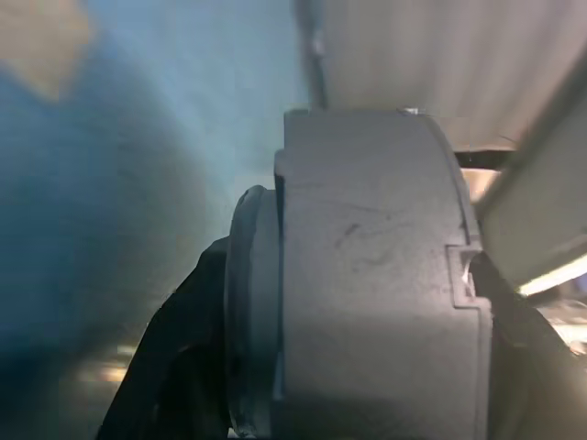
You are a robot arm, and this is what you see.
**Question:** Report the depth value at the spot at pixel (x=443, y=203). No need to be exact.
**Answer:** About 7 centimeters

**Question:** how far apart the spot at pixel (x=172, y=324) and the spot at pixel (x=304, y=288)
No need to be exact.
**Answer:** About 3 centimeters

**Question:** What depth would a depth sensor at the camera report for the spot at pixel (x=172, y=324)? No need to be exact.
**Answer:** About 7 centimeters

